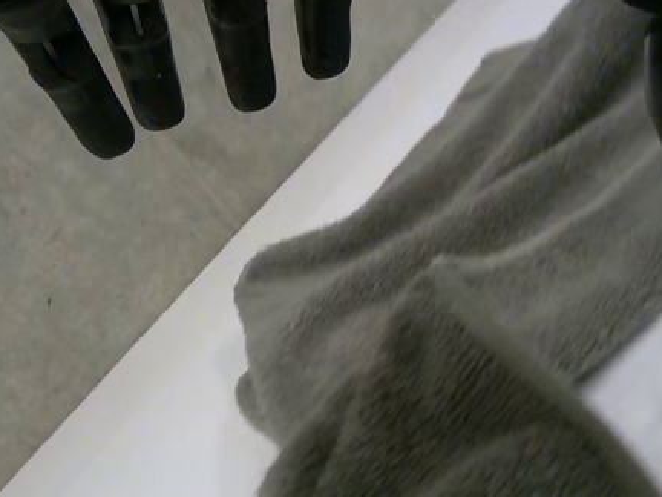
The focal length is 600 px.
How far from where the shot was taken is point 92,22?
65.1 cm

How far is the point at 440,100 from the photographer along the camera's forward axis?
0.610 meters

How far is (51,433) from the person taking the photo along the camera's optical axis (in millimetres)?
639

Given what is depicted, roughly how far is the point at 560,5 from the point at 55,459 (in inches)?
25.43

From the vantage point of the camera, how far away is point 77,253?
65.0 centimetres

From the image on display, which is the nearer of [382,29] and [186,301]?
[186,301]

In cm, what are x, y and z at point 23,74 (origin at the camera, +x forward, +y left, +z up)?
(62.2, 31.0, 17.5)

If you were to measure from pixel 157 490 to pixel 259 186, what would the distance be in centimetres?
43.2

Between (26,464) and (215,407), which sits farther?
(26,464)

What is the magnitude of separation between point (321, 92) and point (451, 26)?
0.617 feet

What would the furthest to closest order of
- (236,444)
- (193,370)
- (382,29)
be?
(382,29), (193,370), (236,444)

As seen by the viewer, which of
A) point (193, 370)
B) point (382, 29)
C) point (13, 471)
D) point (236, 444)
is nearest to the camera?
point (236, 444)

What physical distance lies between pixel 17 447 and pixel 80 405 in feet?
0.243

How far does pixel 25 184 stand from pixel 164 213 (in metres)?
0.145

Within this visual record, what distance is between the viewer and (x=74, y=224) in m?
0.648

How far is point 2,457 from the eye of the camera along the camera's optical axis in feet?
2.028

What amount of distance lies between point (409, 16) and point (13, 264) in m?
0.598

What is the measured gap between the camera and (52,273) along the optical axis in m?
0.638

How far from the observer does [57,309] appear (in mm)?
641

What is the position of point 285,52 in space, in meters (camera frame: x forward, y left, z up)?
(0.763, 0.056, 0.240)

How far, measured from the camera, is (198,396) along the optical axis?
461 mm

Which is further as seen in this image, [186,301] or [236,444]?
[186,301]

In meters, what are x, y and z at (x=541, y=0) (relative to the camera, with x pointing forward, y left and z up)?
(0.620, -0.212, 0.249)
